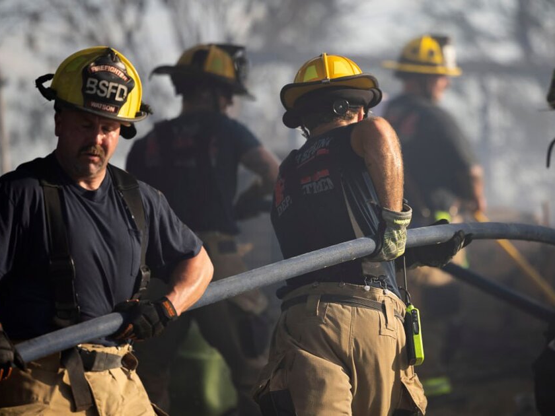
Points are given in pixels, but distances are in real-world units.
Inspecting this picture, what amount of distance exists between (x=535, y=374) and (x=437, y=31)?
166 ft

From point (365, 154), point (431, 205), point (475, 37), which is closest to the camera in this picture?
point (365, 154)

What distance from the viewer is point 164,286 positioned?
35.4ft

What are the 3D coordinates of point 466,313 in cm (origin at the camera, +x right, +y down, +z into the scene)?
(213, 119, 2025)

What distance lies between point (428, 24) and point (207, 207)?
50.9 metres

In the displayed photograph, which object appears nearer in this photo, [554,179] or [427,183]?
[427,183]

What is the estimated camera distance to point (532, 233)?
421 inches

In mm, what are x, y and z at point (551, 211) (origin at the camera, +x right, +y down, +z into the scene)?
(8455, 112, 55486)

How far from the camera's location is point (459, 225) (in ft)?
31.7

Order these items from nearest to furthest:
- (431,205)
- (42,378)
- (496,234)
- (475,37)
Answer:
(42,378) < (496,234) < (431,205) < (475,37)

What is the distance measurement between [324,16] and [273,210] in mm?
45731

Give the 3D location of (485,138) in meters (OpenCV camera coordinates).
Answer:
(6.22, -2.06, 53.64)

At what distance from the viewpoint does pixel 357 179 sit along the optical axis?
8.45 metres

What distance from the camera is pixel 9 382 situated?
21.8 ft

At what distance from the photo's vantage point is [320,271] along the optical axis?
856 centimetres

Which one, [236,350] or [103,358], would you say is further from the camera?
[236,350]

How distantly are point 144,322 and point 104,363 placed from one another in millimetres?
255

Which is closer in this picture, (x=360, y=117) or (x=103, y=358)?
(x=103, y=358)

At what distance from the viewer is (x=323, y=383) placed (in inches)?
311

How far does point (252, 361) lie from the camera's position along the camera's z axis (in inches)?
444

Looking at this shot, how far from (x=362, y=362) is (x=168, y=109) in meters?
35.3

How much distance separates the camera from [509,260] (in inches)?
805

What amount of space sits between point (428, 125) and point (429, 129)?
0.03 meters
